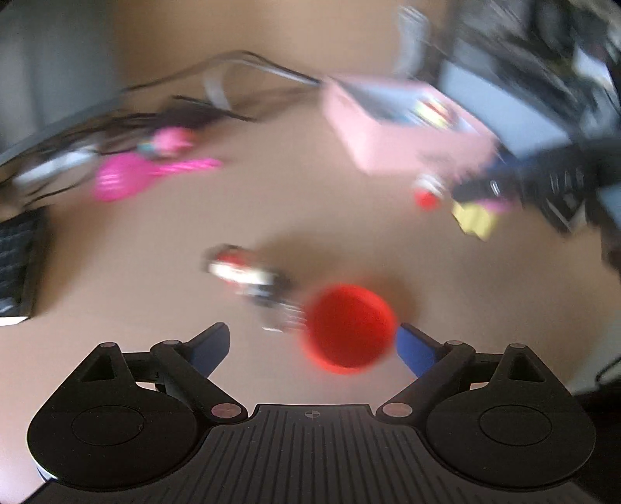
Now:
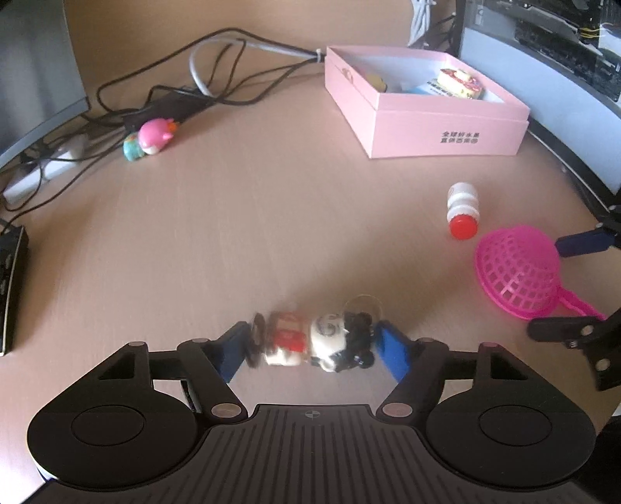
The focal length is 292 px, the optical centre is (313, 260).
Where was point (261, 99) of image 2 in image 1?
[267, 117]
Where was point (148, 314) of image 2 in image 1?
[183, 285]
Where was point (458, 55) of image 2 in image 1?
[438, 86]
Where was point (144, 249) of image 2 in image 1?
[174, 235]
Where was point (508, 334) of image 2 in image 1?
[473, 307]
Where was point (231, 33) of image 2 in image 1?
[243, 55]
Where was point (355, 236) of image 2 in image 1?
[353, 232]
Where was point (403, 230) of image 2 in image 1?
[389, 229]
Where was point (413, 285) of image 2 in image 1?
[398, 268]
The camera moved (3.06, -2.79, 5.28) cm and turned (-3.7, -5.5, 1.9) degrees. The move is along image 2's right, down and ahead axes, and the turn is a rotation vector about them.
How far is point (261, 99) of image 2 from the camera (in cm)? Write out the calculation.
Same point in image 1: (267, 117)
Lens distortion: too large to triangulate
Estimated depth: about 35.5 cm
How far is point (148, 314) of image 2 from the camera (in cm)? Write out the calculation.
Same point in image 1: (183, 285)
Lens distortion: too large to triangulate
Estimated depth: about 17.6 cm
